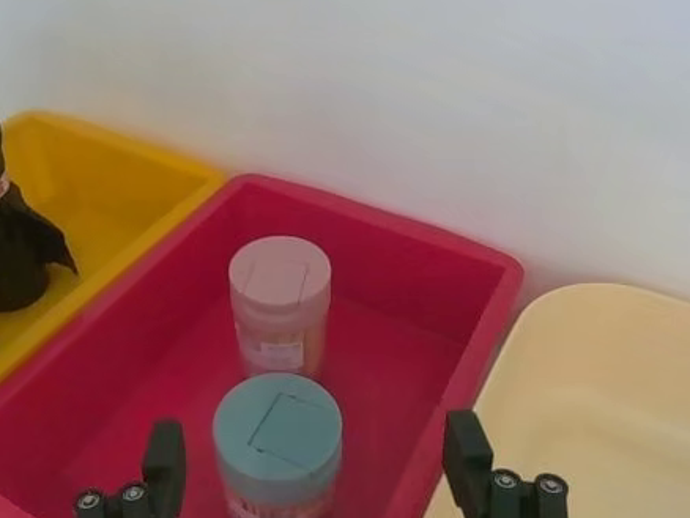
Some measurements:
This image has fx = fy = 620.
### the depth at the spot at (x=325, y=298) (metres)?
Around 0.296 m

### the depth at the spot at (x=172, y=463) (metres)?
Around 0.150 m

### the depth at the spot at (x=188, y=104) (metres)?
Around 0.389 m

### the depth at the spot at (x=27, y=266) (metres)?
Around 0.365 m

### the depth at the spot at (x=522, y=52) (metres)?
Around 0.279 m

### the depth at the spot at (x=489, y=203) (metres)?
Around 0.329 m

